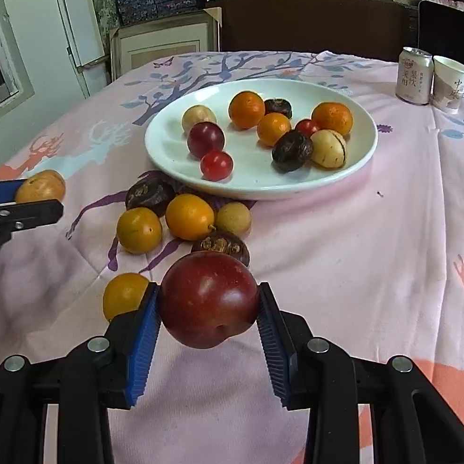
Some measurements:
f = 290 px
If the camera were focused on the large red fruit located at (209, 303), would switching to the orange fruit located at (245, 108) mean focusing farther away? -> yes
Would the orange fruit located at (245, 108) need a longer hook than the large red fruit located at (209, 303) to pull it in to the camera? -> yes
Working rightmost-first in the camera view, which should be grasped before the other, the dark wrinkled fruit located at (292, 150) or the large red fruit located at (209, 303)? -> the dark wrinkled fruit
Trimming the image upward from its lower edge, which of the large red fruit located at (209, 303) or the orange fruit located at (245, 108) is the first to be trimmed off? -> the large red fruit
